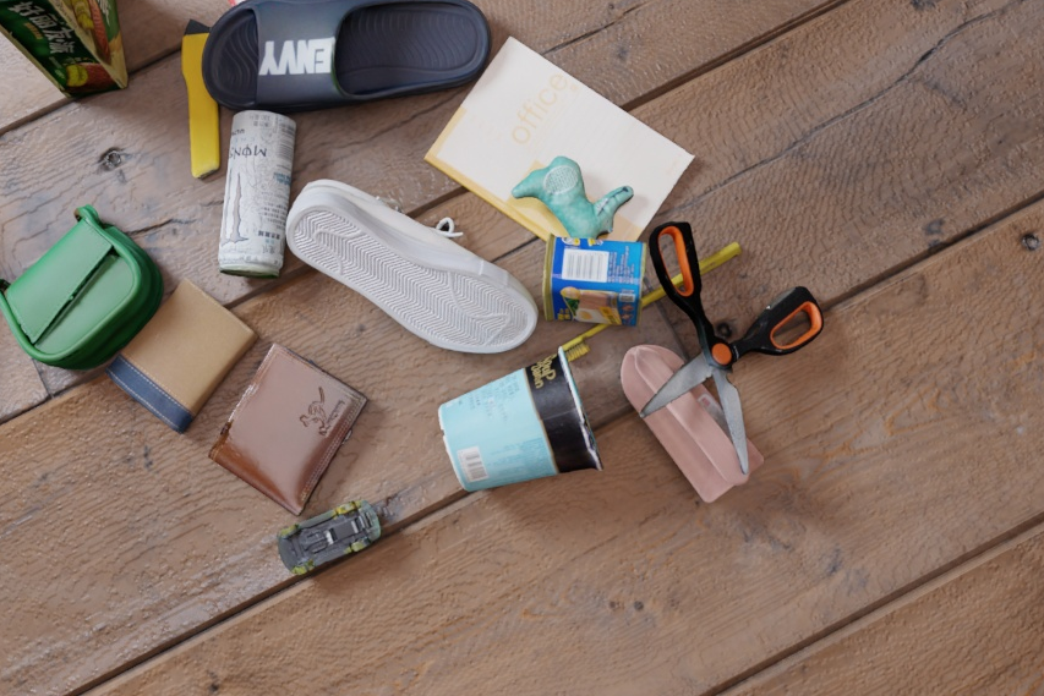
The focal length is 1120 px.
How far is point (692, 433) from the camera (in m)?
0.94
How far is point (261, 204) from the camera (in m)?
0.99
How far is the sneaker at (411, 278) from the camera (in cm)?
100.3
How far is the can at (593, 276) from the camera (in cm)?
97.1
